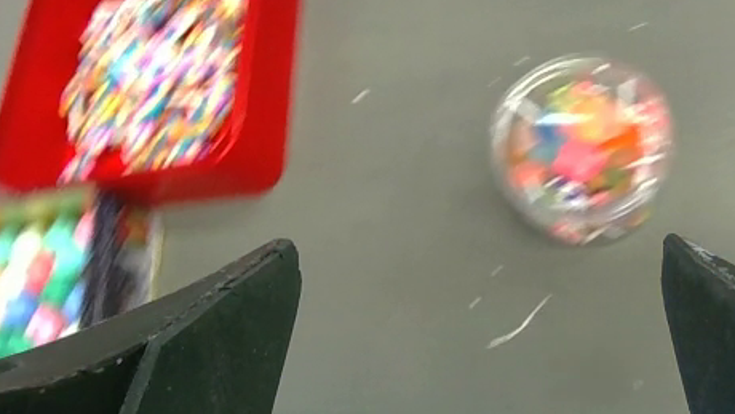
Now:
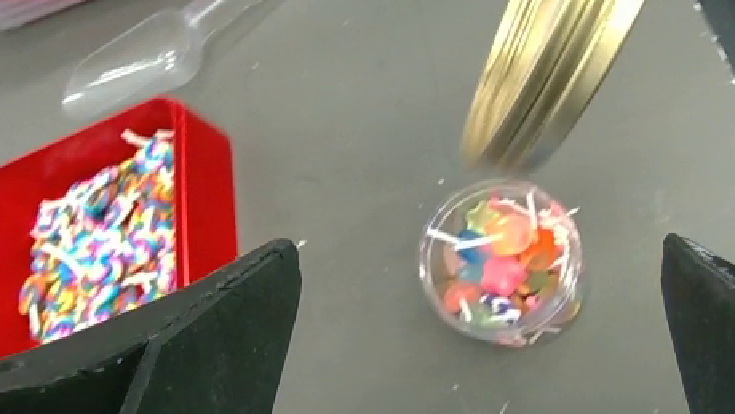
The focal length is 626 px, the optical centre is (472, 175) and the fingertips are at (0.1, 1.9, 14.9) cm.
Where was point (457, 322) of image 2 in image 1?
[518, 200]
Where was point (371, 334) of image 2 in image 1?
[419, 199]
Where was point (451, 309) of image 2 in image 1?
[514, 186]
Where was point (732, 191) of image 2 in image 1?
out of view
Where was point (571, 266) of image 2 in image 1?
[650, 171]
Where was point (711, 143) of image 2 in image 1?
out of view
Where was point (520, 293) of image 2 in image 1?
[591, 185]
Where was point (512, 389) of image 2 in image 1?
[558, 282]
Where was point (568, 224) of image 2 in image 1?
[660, 125]
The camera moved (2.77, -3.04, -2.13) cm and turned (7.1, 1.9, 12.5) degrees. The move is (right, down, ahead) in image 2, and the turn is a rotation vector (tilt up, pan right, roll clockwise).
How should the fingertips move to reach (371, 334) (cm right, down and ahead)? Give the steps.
Match in image 1: (419, 199)
Lens distortion: small
Without the rotation = (419, 199) rotated by (-7.1, -1.9, -12.5) degrees = (412, 291)
Parallax in y = 291 - 334 = -43 px
Pixels from centre = 291 - 175 = 116 px
Depth = (focal length * move down - pixels from centre * move ahead) / parallax = (626 * (-3.04) - 116 * (-2.13)) / (-43) = (-1903.04 - (-247.08)) / (-43) = -1655.96 / (-43) = 38.5 cm
Right of the camera = (x - centre x) * depth / focal length = (371 - 472) * 38.5 / 626 = -6.2 cm
Down from the camera = (y - centre y) * depth / focal length = (334 - 175) * 38.5 / 626 = 9.8 cm
From the fingertips = (right, down, depth) - fingertips = (-6.2, 9.8, 38.5) - (0.1, 1.9, 14.9) = (-6.3, 7.9, 23.6) cm
Between the fingers? no
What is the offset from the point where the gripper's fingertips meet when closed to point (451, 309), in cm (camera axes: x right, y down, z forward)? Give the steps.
Match in image 1: (514, 186)
Lens distortion: small
Without the rotation = (514, 186) rotated by (-7.1, -1.9, -12.5) degrees = (503, 256)
Parallax in y = 256 - 309 = -53 px
Pixels from centre = 256 - 175 = 81 px
Depth = (focal length * move down - pixels from centre * move ahead) / parallax = (626 * (-3.04) - 81 * (-2.13)) / (-53) = (-1903.04 - (-172.53)) / (-53) = -1730.51 / (-53) = 32.7 cm
Right of the camera = (x - centre x) * depth / focal length = (451 - 472) * 32.7 / 626 = -1.1 cm
Down from the camera = (y - centre y) * depth / focal length = (309 - 175) * 32.7 / 626 = 7.0 cm
From the fingertips = (right, down, depth) - fingertips = (-1.1, 7.0, 32.7) - (0.1, 1.9, 14.9) = (-1.2, 5.1, 17.8) cm
Between the fingers? no
